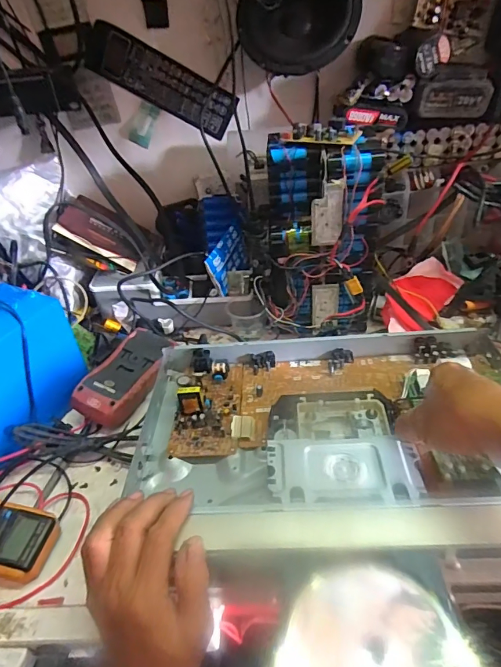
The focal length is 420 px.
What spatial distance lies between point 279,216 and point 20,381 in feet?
1.327

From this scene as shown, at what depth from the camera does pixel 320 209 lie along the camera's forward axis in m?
0.529

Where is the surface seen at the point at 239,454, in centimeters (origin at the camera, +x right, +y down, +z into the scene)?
(-1.2, 13.0, 44.9)

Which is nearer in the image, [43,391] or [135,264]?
[43,391]

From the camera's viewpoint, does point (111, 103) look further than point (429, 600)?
Yes

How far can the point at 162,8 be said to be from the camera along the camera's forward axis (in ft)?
1.954

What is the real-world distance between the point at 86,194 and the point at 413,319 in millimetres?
598

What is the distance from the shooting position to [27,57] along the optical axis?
1.970 feet

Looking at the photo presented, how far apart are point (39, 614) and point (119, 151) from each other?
0.655 metres

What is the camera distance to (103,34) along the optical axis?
608 mm

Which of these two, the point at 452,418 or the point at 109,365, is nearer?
the point at 452,418

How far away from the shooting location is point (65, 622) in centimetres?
40.5

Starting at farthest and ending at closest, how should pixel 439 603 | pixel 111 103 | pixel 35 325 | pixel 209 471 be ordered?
pixel 111 103
pixel 35 325
pixel 209 471
pixel 439 603

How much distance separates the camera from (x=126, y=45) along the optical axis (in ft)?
2.036

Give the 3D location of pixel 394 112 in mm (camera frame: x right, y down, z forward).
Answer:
(213, -329, 624)

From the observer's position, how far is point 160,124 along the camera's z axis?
69.2 cm

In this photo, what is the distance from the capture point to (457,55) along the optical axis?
0.591 m

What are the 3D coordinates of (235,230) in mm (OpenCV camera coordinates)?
(-24, -164, 667)

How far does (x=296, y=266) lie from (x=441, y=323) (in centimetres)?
26.4

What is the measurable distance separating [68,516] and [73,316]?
343 mm

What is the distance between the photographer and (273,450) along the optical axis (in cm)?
40.5

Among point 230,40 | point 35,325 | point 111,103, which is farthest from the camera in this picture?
point 111,103

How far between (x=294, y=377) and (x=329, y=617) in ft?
0.903
